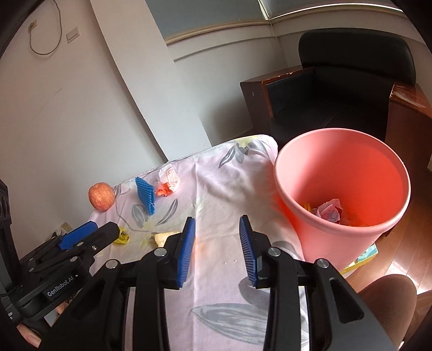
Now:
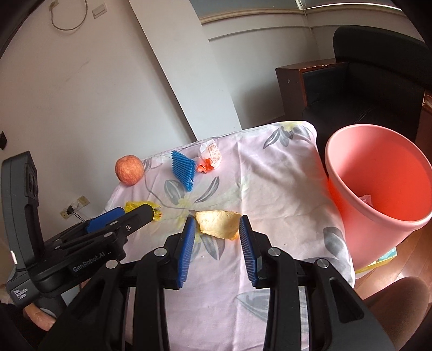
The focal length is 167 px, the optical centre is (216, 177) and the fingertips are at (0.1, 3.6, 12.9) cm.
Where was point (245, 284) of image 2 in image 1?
[199, 299]
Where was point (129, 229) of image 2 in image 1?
[95, 249]
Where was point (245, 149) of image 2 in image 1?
[202, 169]
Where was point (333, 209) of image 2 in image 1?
[283, 222]
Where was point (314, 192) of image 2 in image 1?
[264, 207]
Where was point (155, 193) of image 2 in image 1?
[124, 218]
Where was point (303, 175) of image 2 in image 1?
[253, 191]
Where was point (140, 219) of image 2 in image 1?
[106, 238]
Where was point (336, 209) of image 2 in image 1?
[286, 221]
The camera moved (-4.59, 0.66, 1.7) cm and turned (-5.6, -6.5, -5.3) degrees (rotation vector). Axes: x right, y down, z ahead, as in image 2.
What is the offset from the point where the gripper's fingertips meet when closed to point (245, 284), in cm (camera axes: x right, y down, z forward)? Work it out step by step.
Match in image 1: (199, 299)
Lens distortion: too large to triangulate
Depth: about 15.6 cm
Right of the camera: about 3.2 cm
Down from the camera: about 11.9 cm
Offset = (right, down, depth) - fingertips = (3.2, 11.9, 15.6) - (0.1, 3.6, 12.9) = (3.1, 8.3, 2.7) cm
Between the fingers? no
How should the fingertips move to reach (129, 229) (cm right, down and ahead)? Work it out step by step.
Match in image 1: (95, 249)
Lens distortion: too large to triangulate
Depth: about 12.7 cm
Right of the camera: about -7.6 cm
Down from the camera: about 4.5 cm
Offset = (right, down, depth) - fingertips = (-7.6, 4.5, 12.7) - (0.1, 3.6, 12.9) = (-7.7, 0.9, -0.2) cm
Between the fingers? no
